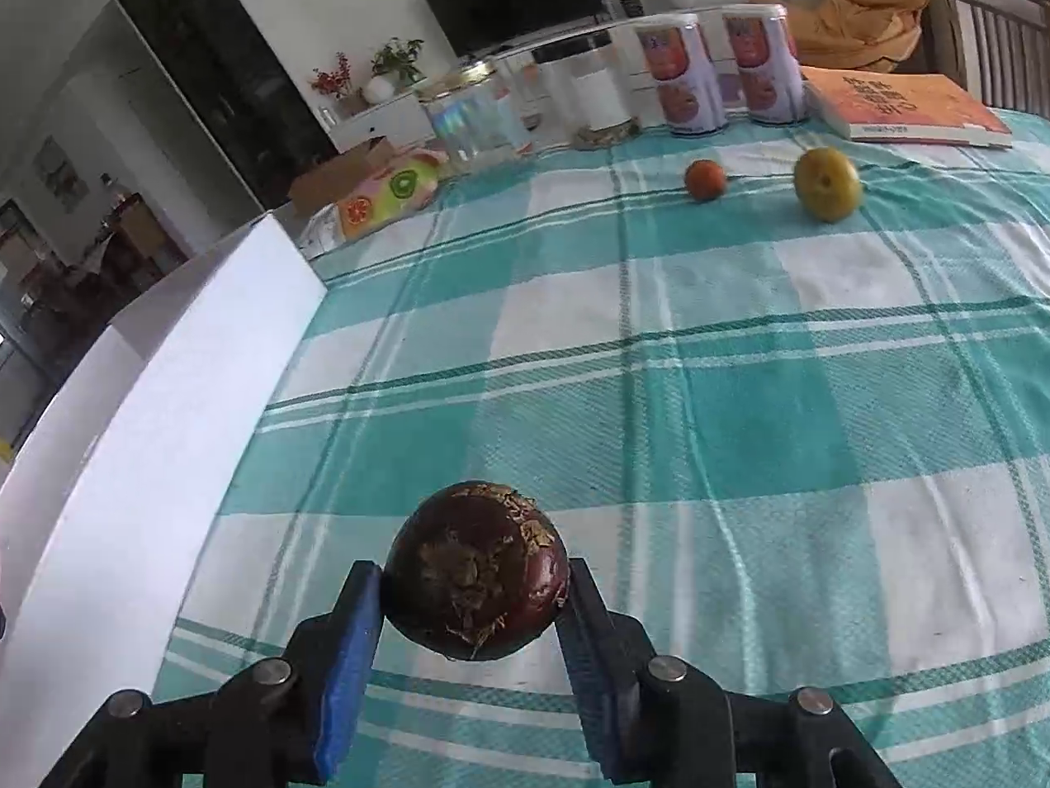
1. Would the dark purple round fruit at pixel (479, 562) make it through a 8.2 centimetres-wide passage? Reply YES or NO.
YES.
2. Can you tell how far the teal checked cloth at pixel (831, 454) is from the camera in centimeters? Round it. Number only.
16
